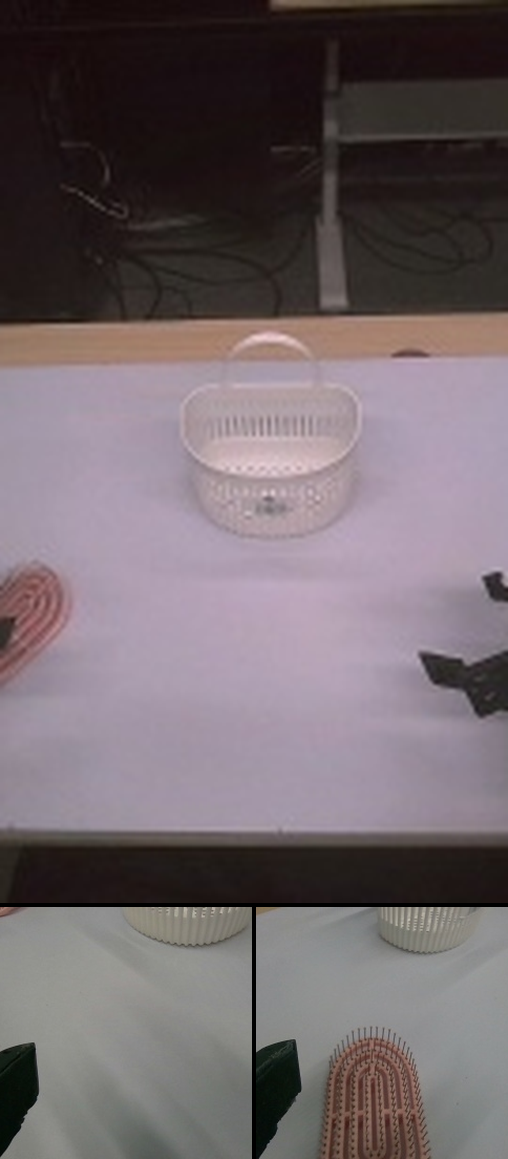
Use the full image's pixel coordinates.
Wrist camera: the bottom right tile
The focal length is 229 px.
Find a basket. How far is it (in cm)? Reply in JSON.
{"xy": [427, 928], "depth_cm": 26.3}
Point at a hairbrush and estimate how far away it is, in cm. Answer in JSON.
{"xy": [375, 1101], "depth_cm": 17.5}
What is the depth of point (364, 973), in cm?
27.0
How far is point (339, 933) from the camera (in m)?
0.316
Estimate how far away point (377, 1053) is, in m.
0.192
